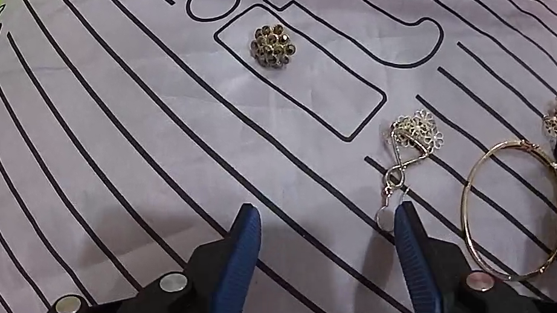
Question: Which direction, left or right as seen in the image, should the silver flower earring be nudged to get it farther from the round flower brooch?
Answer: right

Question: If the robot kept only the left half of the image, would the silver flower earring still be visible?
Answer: no

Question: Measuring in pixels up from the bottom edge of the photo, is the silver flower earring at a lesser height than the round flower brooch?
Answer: yes

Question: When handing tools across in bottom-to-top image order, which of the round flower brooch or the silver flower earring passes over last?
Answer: the round flower brooch

